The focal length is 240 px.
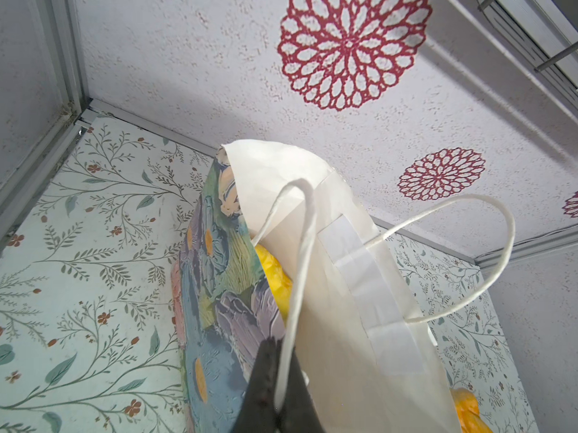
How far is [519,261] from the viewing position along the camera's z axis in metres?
0.812

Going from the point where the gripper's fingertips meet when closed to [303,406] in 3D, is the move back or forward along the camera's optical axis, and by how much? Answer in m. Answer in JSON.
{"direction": "back", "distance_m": 0.031}

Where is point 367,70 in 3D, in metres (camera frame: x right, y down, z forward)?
(0.125, -0.220, 0.395)

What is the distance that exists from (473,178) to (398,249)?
0.229m

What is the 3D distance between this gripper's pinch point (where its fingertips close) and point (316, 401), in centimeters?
21.0

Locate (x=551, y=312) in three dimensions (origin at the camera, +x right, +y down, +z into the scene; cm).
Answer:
(72.8, 24.9, 72.1)

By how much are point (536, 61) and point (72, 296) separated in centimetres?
59.9

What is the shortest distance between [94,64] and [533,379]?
48.88 inches

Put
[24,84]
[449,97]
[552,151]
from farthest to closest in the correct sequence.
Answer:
[552,151] → [449,97] → [24,84]

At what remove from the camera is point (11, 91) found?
0.307 m

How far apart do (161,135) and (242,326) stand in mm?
433

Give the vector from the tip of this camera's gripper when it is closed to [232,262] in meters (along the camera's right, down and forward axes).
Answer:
(-0.034, -0.021, 0.072)

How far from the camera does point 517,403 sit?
0.635m

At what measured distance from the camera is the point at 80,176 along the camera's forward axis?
0.353m

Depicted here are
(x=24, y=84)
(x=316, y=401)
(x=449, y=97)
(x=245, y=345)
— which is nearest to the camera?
(x=245, y=345)

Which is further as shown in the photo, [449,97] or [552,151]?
[552,151]

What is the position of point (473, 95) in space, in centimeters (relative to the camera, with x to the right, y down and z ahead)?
(31.1, -19.1, 42.7)

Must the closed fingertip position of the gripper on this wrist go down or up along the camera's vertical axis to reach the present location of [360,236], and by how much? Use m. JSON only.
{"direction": "up", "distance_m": 0.031}

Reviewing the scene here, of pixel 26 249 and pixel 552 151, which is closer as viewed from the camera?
pixel 26 249

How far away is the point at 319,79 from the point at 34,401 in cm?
53.6

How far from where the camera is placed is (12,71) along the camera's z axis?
0.981 ft

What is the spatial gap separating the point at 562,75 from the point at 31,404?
0.745 m

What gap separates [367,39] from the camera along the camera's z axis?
1.176 ft

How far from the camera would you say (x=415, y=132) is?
489 mm

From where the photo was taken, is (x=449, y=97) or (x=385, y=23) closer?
(x=385, y=23)

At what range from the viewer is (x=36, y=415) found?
0.239 m

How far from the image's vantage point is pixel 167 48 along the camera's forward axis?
36.9 centimetres
